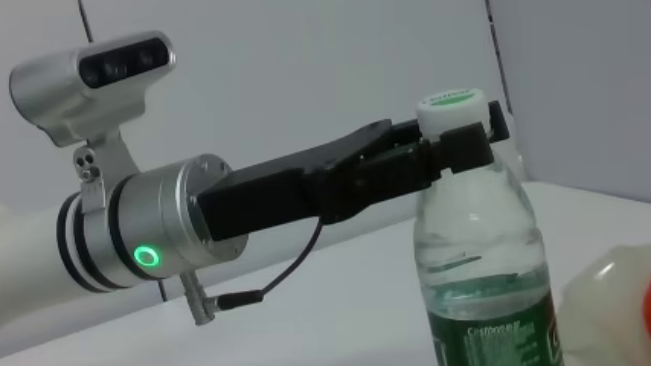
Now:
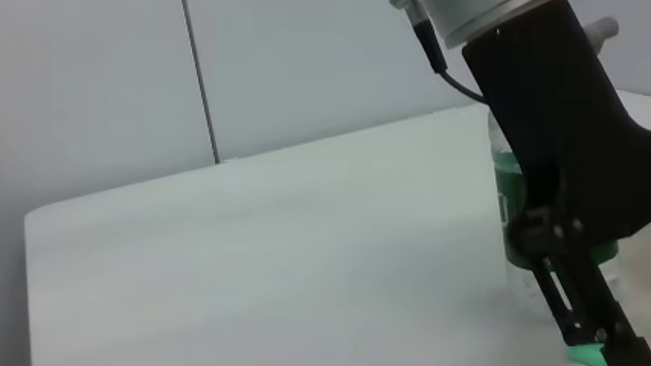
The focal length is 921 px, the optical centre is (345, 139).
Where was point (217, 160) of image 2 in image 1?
[164, 298]
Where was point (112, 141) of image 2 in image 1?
hidden
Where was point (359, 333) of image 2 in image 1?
out of view
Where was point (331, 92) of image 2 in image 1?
hidden
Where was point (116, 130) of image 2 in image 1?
hidden
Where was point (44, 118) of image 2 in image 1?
out of view
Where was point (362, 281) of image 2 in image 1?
out of view
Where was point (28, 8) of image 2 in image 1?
out of view
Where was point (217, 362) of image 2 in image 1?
out of view
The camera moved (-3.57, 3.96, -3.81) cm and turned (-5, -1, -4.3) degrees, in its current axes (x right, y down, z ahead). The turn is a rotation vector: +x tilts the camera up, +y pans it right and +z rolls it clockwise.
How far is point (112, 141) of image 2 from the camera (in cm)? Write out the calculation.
Match in image 1: hidden, so can't triangulate
Depth ≈ 89.7 cm
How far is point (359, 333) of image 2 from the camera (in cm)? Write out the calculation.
Match in image 1: out of view, so can't triangulate
Depth ≈ 50.8 cm
